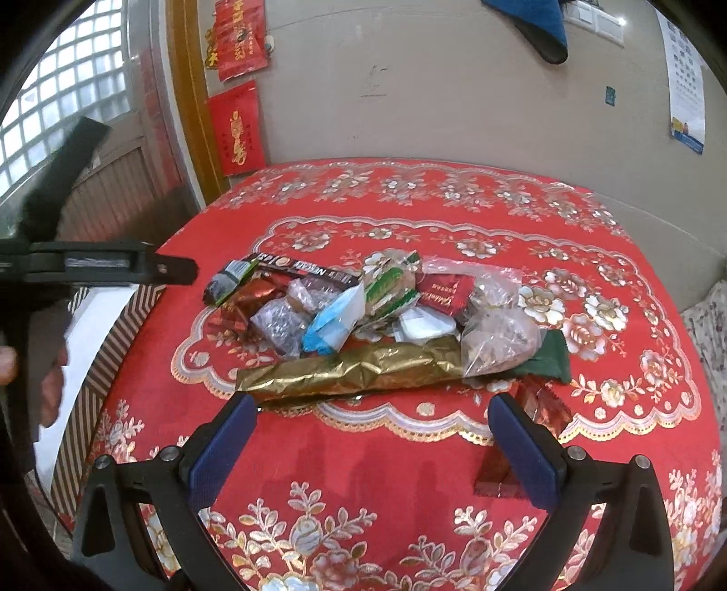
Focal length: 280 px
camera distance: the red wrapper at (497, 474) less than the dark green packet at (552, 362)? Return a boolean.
True
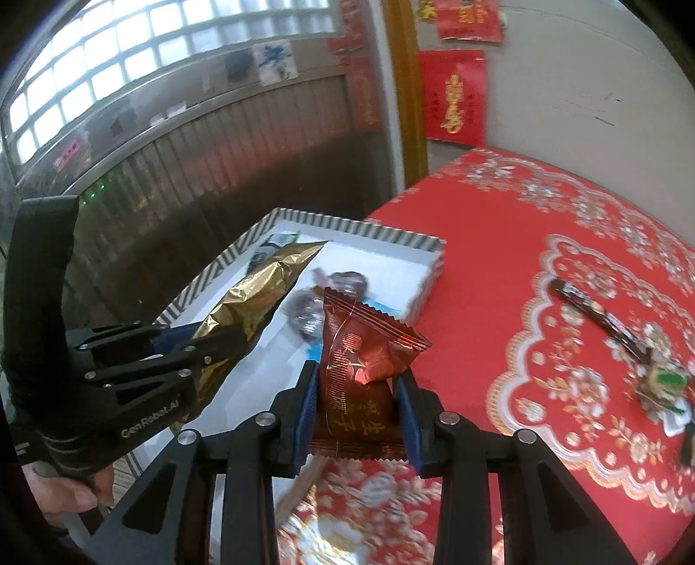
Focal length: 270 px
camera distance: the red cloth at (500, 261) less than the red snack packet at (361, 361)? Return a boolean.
False
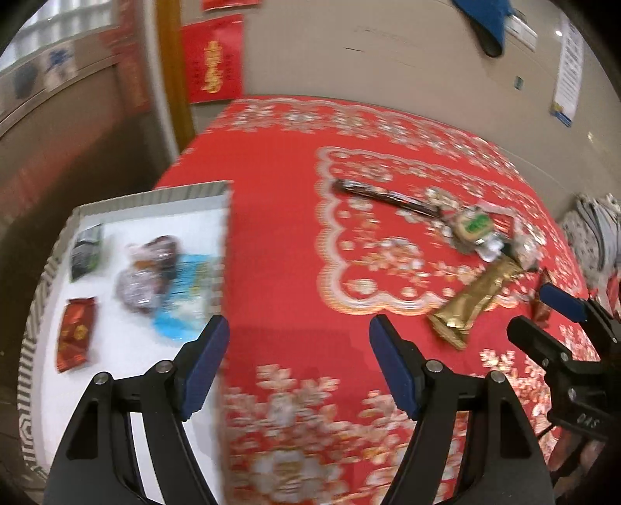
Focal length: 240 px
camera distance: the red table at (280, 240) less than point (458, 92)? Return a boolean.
True
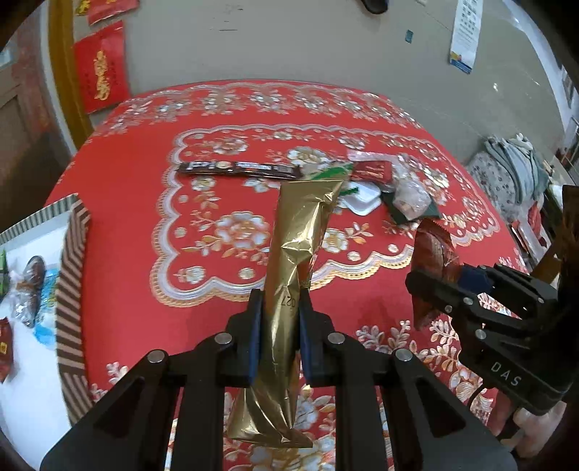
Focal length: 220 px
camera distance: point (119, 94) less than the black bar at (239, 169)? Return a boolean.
False
